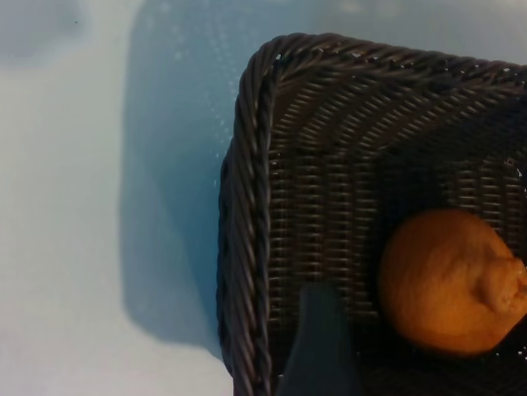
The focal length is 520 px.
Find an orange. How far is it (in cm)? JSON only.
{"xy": [454, 282], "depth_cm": 27.9}
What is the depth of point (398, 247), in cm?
29.9
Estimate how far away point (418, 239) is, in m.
0.295
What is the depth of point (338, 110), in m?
0.275
